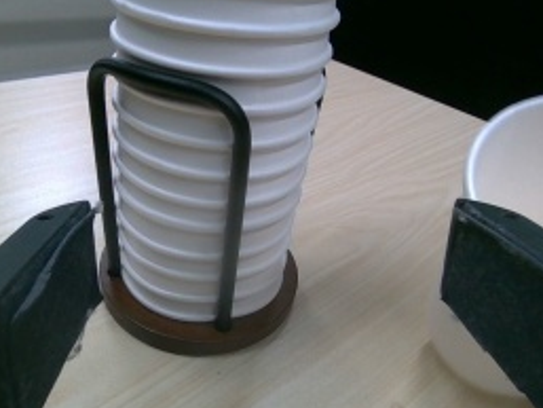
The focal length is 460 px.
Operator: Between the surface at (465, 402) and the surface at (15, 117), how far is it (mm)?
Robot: approx. 384 millimeters
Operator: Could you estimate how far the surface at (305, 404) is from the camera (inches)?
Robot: approx. 8.0 inches
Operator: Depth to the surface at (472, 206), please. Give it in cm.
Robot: approx. 9.8 centimeters
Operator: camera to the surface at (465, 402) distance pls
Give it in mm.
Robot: approx. 220 millimeters
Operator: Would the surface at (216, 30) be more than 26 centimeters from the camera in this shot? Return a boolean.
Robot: false
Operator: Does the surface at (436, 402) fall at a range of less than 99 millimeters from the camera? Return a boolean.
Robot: false
